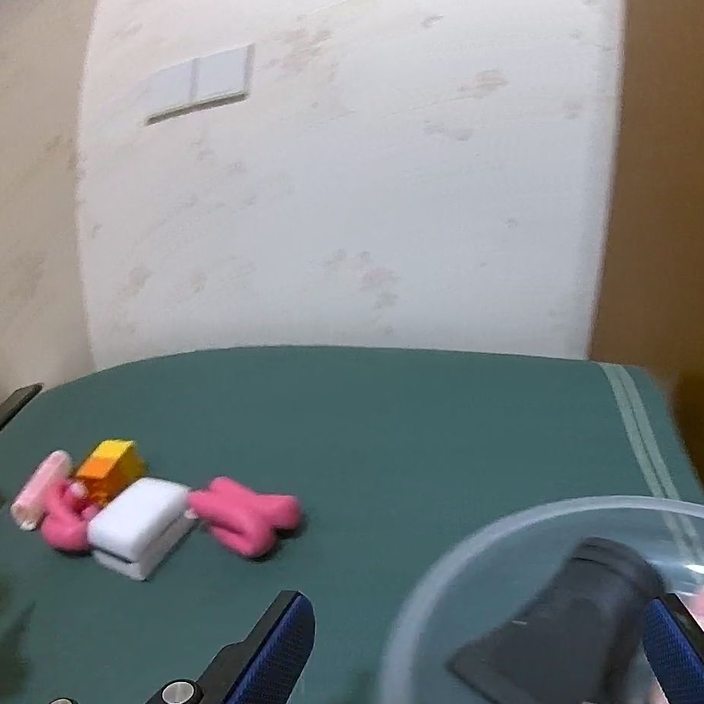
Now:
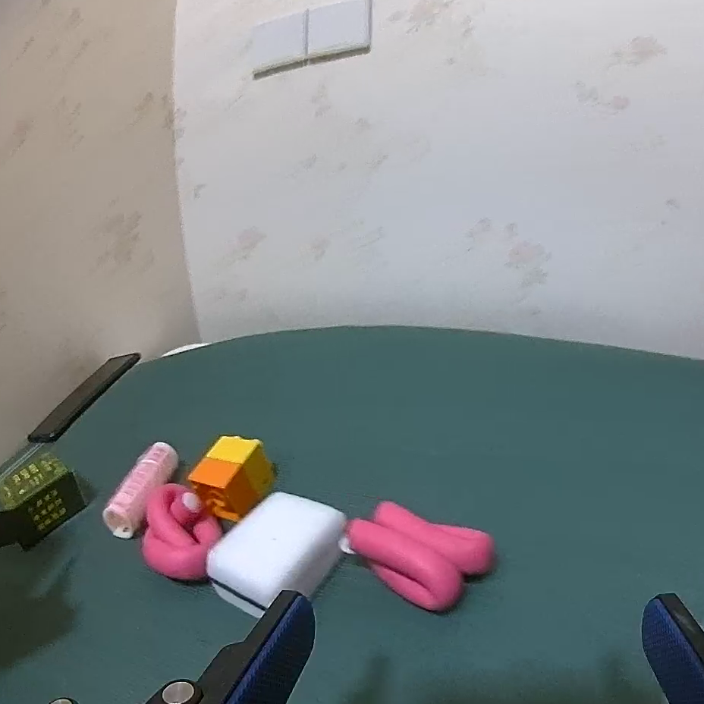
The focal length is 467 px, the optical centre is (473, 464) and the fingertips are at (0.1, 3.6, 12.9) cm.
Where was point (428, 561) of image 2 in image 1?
[248, 519]
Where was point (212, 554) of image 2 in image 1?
[91, 526]
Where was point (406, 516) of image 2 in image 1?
[234, 486]
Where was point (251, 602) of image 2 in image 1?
[121, 560]
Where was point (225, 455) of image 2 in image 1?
[106, 454]
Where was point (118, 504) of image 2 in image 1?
[24, 500]
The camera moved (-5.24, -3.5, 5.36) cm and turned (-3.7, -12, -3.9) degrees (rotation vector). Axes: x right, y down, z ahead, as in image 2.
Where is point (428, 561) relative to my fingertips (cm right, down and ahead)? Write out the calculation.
In image 1: (248, 519)
Lens distortion: noticeable, but triangulation still works here
Corrected for the turn = (248, 519) rotated by (3.7, 12, 3.9) degrees = (358, 475)
Disparity in y = 475 − 561 = -86 px
Pixels from centre = 475 − 464 = 11 px
Depth = (focal length × move down − pixels from centre × move ahead) / disparity = (467 × (-3.5) − 11 × 5.36) / (-86) = (-1634.5 − 58.96) / (-86) = -1693.46 / (-86) = 19.7 cm
Right of the camera = (x − centre x) × depth / focal length = (428 − 473) × 19.7 / 467 = -1.9 cm
Down from the camera = (y − centre y) × depth / focal length = (561 − 464) × 19.7 / 467 = 4.1 cm
From the fingertips = (right, down, depth) − fingertips = (-1.9, 4.1, 19.7) − (0.1, 3.6, 12.9) = (-2.0, 0.5, 6.8) cm
Would the fingertips close on that exact spot? no
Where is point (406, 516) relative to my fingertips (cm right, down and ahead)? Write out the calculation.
In image 1: (234, 486)
Lens distortion: noticeable, but triangulation still works here
Corrected for the turn = (234, 486) rotated by (3.7, 12, 3.9) degrees = (347, 443)
Disparity in y = 443 − 516 = -73 px
Pixels from centre = 443 − 464 = -21 px
Depth = (focal length × move down − pixels from centre × move ahead) / disparity = (467 × (-3.5) − (-21) × 5.36) / (-73) = (-1634.5 − (-112.56)) / (-73) = -1521.94 / (-73) = 20.8 cm
Right of the camera = (x − centre x) × depth / focal length = (406 − 473) × 20.8 / 467 = -3.0 cm
Down from the camera = (y − centre y) × depth / focal length = (516 − 464) × 20.8 / 467 = 2.3 cm
From the fingertips = (right, down, depth) − fingertips = (-3.0, 2.3, 20.8) − (0.1, 3.6, 12.9) = (-3.1, -1.3, 7.9) cm
Would the fingertips close on that exact spot? no
